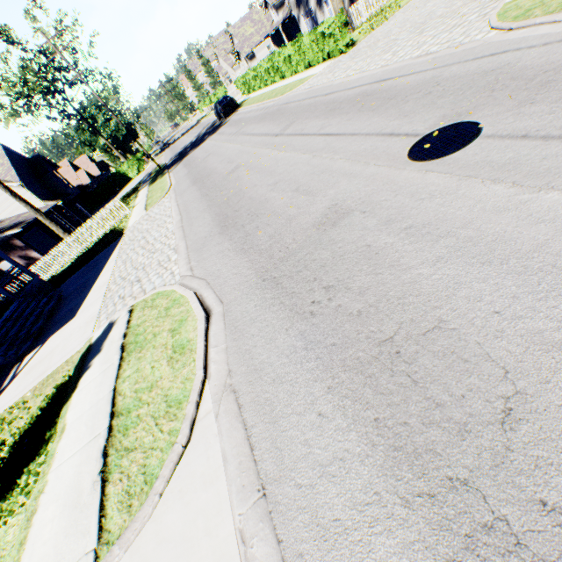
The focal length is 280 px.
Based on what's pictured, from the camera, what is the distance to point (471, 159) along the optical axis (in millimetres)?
4156

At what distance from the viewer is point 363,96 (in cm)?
897

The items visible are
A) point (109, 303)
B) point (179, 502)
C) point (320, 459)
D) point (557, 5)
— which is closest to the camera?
point (320, 459)

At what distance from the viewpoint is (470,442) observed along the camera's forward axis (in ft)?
6.78

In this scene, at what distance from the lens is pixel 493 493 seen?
6.03 feet

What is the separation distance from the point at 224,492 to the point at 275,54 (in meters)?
29.4

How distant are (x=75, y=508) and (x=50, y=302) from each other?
11982mm

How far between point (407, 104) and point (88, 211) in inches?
1825

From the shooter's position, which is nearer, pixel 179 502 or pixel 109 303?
pixel 179 502

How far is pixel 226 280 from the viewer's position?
227 inches

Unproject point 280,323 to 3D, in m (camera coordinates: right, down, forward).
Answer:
(-0.01, 0.61, 4.01)

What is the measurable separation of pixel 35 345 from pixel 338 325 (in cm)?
1206

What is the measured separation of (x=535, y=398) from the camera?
2.04 m

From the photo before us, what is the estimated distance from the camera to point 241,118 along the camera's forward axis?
22.0 metres

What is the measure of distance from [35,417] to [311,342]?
6.74 metres

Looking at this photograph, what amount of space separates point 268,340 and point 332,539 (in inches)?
86.5

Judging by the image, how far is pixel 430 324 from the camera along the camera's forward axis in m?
2.82

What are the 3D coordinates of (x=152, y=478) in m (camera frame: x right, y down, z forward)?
(-1.51, 2.32, 3.30)

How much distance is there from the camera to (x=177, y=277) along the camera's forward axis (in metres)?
7.25

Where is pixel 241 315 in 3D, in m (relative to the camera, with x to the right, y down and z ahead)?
(-0.64, 0.57, 4.64)

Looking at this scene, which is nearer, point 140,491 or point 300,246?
point 140,491

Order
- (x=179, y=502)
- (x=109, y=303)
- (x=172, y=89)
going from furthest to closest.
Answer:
(x=172, y=89) > (x=109, y=303) > (x=179, y=502)

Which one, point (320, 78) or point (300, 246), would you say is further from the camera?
point (320, 78)
